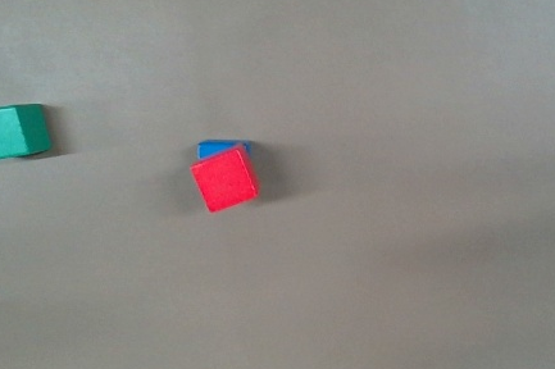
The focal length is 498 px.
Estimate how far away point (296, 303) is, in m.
0.592
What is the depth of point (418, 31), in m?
0.529
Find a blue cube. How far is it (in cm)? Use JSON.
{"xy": [224, 148], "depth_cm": 50.3}
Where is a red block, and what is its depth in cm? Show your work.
Pixel: (224, 180)
Edge pixels: (199, 190), (253, 169)
Span in the image = sqrt((253 - 199)**2 + (190 - 169)**2) = 58 px
Actual span ~ 5.3 cm
Depth = focal length * actual span / span in the image = 498 * 5.3 / 58 = 45.5 cm
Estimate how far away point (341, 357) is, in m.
0.609
